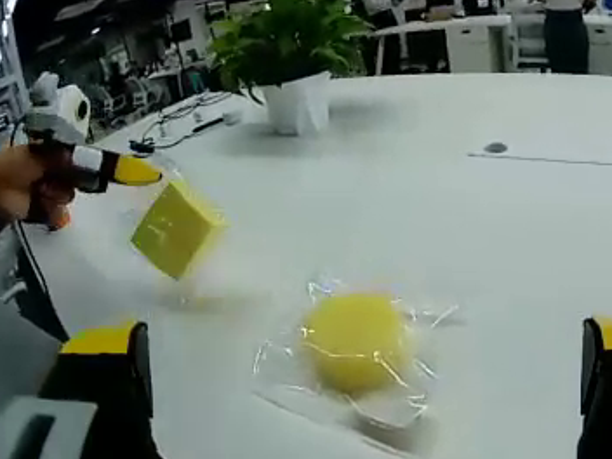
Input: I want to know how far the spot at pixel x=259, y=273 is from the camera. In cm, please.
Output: The spot at pixel x=259, y=273 sits about 42.5 cm away.
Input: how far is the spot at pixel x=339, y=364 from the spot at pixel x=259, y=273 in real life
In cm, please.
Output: Close to 19.2 cm.
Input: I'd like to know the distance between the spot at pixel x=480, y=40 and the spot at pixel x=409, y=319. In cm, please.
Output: roughly 313.7 cm
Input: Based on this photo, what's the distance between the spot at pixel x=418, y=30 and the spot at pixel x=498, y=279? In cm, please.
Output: Straight line: 327.3 cm.
